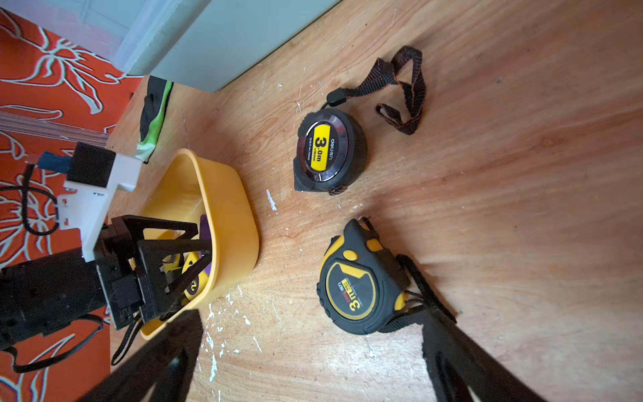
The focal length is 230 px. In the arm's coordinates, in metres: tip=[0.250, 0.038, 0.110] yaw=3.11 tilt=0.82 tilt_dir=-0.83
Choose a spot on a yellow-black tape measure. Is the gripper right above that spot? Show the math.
Yellow-black tape measure: at (358, 278)
Where the gripper would land: (374, 287)
Error right in the image ≈ -0.011 m
Error up in the image ≈ 0.004 m
Image right, in the arm's axes = (cos(yaw), sin(yaw)) = (cos(3.11), sin(3.11)) = (-1.000, 0.032)
Image up, in the arm's axes = (-sin(yaw), cos(yaw)) = (-0.032, -1.000)
Move = error right * image right + error up * image up = -0.011 * (-1.000, 0.032) + 0.004 * (-0.032, -1.000) = (0.011, -0.004) m
Goal = tip + move = (0.250, 0.038) + (0.011, -0.004) = (0.261, 0.034) m
Distance to move = sqrt(0.011^2 + (-0.004)^2) = 0.012 m
Lined up (within 0.02 m)? 0.012 < 0.02, so yes
